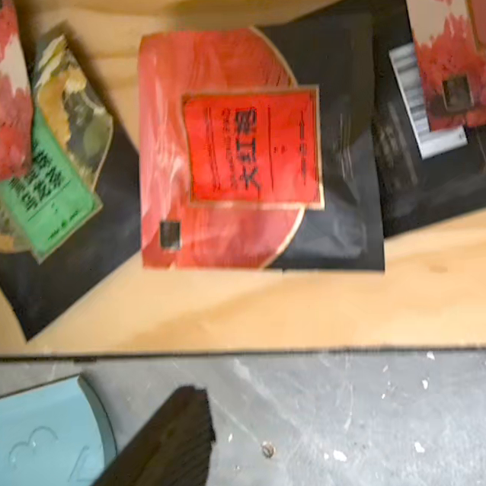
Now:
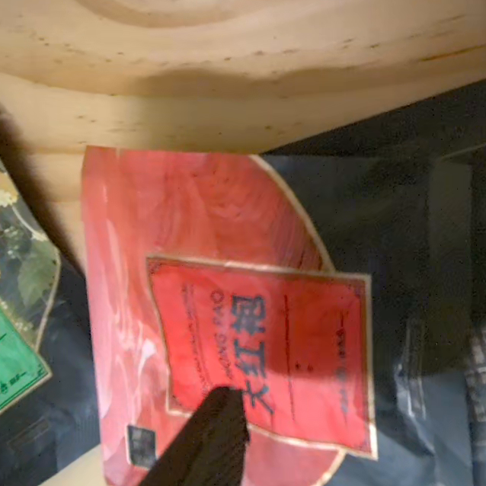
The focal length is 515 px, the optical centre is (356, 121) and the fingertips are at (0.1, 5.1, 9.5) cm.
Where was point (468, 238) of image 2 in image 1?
[372, 61]
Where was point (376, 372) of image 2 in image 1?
[322, 148]
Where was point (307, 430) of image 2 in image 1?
[281, 195]
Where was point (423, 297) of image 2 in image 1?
[349, 97]
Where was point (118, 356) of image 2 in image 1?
[156, 173]
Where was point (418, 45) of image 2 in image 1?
out of view
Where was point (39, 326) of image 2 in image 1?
[97, 170]
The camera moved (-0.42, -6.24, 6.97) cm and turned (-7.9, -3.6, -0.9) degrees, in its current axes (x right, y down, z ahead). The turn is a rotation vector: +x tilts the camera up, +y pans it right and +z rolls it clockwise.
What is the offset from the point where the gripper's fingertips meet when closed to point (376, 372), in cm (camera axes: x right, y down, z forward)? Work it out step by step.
In image 1: (322, 148)
Lens distortion: small
Without the rotation = (322, 148) rotated by (7.9, 3.6, 0.9) degrees = (355, 77)
Disparity in y = 77 - 372 = -295 px
Pixels from centre = 77 - 121 = -44 px
Depth = (focal length × move down - pixels from centre × move ahead) / disparity = (515 × (-6.24) - (-44) × 6.97) / (-295) = (-3213.6 - (-306.68)) / (-295) = -2906.92 / (-295) = 9.9 cm
Right of the camera ≈ 0.4 cm
Down from the camera ≈ 4.5 cm
From the fingertips = (right, down, depth) - fingertips = (0.4, 4.5, 9.9) - (0.1, 5.1, 9.5) = (0.3, -0.6, 0.4) cm
Is that point where the fingertips would close? maybe
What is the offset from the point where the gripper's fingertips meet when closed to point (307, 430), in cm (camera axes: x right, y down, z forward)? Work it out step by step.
In image 1: (281, 195)
Lens distortion: small
Without the rotation = (281, 195) rotated by (7.9, 3.6, 0.9) degrees = (314, 122)
Disparity in y = 122 - 430 = -308 px
Pixels from centre = 122 - 121 = 1 px
Depth = (focal length × move down - pixels from centre × move ahead) / disparity = (515 × (-6.24) - 1 × 6.97) / (-308) = (-3213.6 - 6.97) / (-308) = -3220.57 / (-308) = 10.5 cm
Right of the camera ≈ -1.0 cm
Down from the camera ≈ 5.9 cm
From the fingertips = (right, down, depth) - fingertips = (-1.0, 5.9, 10.5) - (0.1, 5.1, 9.5) = (-1.1, 0.8, 1.0) cm
Is that point where the fingertips would close? maybe
